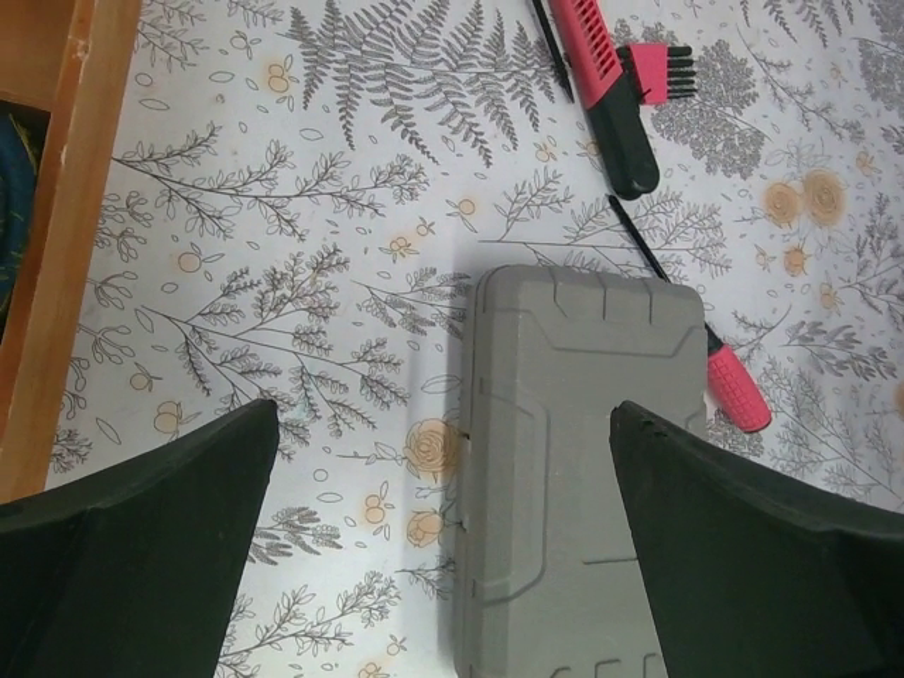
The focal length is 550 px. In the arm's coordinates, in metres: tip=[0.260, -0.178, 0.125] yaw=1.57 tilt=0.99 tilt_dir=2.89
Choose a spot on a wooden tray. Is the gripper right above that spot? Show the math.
Wooden tray: at (67, 60)
Where the gripper would land: (357, 401)
Gap right in the picture ≈ -0.109 m
Gap up in the picture ≈ 0.117 m
Picture right, in the arm's axes = (cos(yaw), sin(yaw)) = (cos(1.57), sin(1.57)) = (0.001, 1.000)
Picture up, in the arm's axes = (-sin(yaw), cos(yaw)) = (-1.000, 0.001)
Move = gap right * picture right + gap up * picture up = -0.109 * (0.001, 1.000) + 0.117 * (-1.000, 0.001) = (-0.117, -0.109) m
Target = tip + move = (0.260, -0.178) + (-0.117, -0.109) = (0.143, -0.287) m
Distance to move = sqrt((-0.117)^2 + (-0.109)^2) = 0.160 m
Lined up (within 0.02 m)? 0.160 >= 0.02, so no
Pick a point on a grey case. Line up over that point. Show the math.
Grey case: at (567, 345)
Where the gripper would land: (357, 401)
Gap right in the picture ≈ 0.083 m
Gap up in the picture ≈ 0.025 m
Picture right, in the arm's axes = (cos(yaw), sin(yaw)) = (cos(1.57), sin(1.57)) = (0.001, 1.000)
Picture up, in the arm's axes = (-sin(yaw), cos(yaw)) = (-1.000, 0.001)
Move = gap right * picture right + gap up * picture up = 0.083 * (0.001, 1.000) + 0.025 * (-1.000, 0.001) = (-0.025, 0.083) m
Target = tip + move = (0.260, -0.178) + (-0.025, 0.083) = (0.235, -0.095) m
Distance to move = sqrt((-0.025)^2 + 0.083^2) = 0.087 m
Lined up to begin with (within 0.02 m)? 0.087 >= 0.02, so no
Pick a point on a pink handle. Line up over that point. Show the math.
Pink handle: at (732, 384)
Where the gripper would land: (357, 401)
Gap right in the picture ≈ 0.209 m
Gap up in the picture ≈ 0.007 m
Picture right, in the arm's axes = (cos(yaw), sin(yaw)) = (cos(1.57), sin(1.57)) = (0.001, 1.000)
Picture up, in the arm's axes = (-sin(yaw), cos(yaw)) = (-1.000, 0.001)
Move = gap right * picture right + gap up * picture up = 0.209 * (0.001, 1.000) + 0.007 * (-1.000, 0.001) = (-0.007, 0.209) m
Target = tip + move = (0.260, -0.178) + (-0.007, 0.209) = (0.253, 0.031) m
Distance to move = sqrt((-0.007)^2 + 0.209^2) = 0.209 m
Lined up to begin with (within 0.02 m)? 0.209 >= 0.02, so no
